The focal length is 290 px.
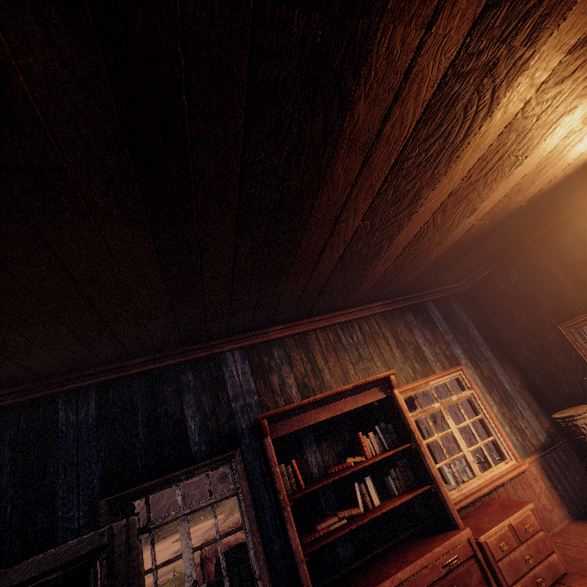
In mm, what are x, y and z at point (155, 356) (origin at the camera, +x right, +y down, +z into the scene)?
(-1925, 876, 4094)

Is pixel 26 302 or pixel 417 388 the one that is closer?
pixel 26 302

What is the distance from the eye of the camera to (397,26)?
5.08ft

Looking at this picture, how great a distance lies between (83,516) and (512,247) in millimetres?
7110

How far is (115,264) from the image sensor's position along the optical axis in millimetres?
2357

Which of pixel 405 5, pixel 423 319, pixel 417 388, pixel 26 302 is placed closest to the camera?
pixel 405 5

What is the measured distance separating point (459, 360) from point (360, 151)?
4546 millimetres

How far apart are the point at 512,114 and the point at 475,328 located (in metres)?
4.36

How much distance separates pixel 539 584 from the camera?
319cm

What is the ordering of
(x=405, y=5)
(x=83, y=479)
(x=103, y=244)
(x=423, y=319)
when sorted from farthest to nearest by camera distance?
1. (x=423, y=319)
2. (x=83, y=479)
3. (x=103, y=244)
4. (x=405, y=5)

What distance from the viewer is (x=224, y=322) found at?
13.0ft

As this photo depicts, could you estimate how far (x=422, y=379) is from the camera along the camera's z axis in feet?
15.9

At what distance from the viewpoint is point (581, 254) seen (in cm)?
427

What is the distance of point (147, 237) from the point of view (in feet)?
7.29

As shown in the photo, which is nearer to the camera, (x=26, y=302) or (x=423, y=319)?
(x=26, y=302)

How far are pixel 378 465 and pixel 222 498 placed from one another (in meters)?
2.11

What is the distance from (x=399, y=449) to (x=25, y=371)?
457 cm

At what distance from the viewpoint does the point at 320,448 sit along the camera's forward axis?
13.2 ft

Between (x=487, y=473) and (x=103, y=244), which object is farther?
(x=487, y=473)

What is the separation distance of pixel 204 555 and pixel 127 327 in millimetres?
9537

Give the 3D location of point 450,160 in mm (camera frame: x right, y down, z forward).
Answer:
(1410, -1196, 2631)

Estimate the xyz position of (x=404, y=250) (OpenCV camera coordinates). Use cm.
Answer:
(148, -57, 392)

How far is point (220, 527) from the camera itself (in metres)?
9.71
